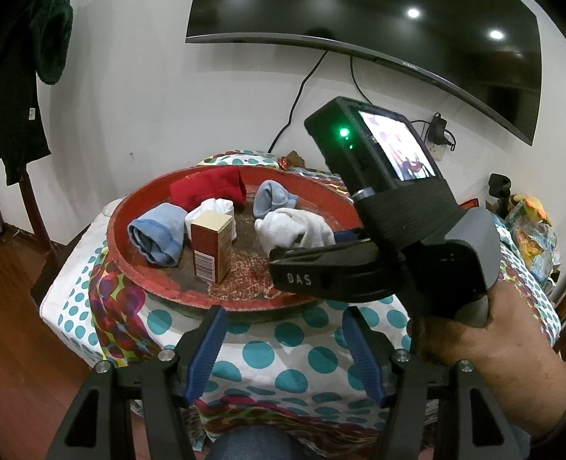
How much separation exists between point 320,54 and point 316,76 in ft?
0.196

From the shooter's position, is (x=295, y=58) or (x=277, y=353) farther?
(x=295, y=58)

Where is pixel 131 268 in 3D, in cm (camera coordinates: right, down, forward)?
(-12.4, 3.0, 16.0)

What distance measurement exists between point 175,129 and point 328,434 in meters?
0.770

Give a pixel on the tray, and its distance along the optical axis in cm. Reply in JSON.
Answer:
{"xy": [144, 280], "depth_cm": 15.3}

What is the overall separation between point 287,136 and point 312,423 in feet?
1.910

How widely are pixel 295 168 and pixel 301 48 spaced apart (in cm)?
31.0

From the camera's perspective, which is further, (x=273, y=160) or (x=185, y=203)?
(x=273, y=160)

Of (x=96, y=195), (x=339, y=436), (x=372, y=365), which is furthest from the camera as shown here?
(x=96, y=195)

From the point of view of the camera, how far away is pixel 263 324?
185mm

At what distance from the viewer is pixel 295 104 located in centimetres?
50.4

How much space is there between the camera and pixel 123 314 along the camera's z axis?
0.569 feet

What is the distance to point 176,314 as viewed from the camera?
0.177 metres

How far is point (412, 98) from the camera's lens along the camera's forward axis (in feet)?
1.483

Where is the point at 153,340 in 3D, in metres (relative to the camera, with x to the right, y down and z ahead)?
(-0.113, 0.093, 0.161)

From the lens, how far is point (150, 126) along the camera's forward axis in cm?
55.4

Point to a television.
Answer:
(400,42)

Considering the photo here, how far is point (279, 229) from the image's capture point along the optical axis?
165 millimetres

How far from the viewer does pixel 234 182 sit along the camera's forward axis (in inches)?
12.51
